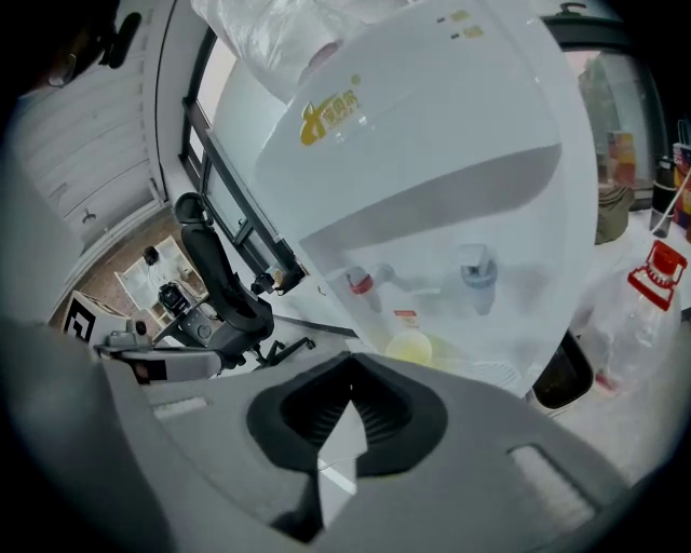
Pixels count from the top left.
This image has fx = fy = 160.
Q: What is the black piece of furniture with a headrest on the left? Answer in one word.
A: Chair
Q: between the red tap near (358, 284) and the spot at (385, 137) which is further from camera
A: The red tap near (358, 284).
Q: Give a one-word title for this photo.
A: Dispenser
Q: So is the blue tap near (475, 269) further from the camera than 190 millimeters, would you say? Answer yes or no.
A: No.
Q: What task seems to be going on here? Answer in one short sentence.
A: The gripper seems to be getting water from the dispenser.
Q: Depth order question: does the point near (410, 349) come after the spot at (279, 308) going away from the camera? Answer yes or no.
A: No.
